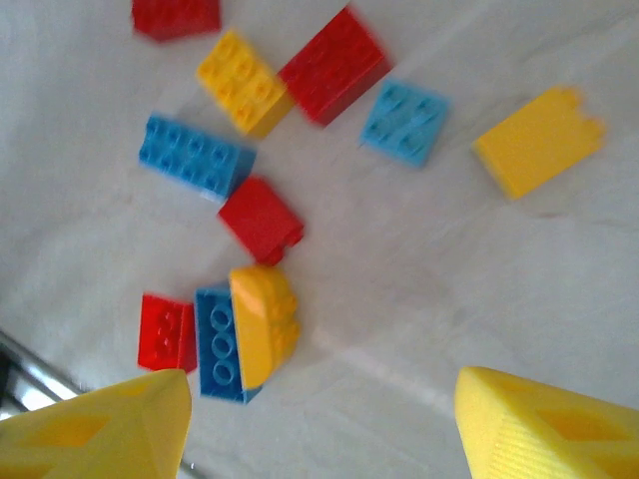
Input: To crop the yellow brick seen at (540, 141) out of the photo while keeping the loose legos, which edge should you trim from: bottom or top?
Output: top
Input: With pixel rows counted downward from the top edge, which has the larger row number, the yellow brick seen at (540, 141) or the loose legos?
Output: the loose legos
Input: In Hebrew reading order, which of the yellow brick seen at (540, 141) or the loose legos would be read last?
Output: the loose legos
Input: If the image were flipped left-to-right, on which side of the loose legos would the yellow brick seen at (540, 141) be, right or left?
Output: left
